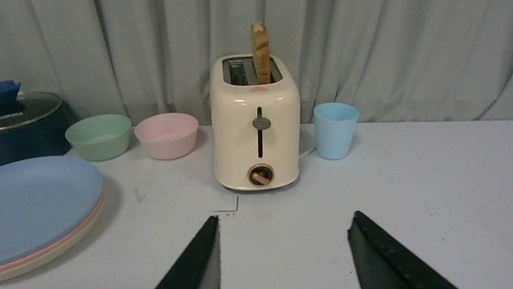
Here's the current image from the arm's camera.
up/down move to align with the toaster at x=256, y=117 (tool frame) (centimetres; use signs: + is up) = -12.5
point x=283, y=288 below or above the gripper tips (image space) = below
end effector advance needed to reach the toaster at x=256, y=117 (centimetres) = 33.4
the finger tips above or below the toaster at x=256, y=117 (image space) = below
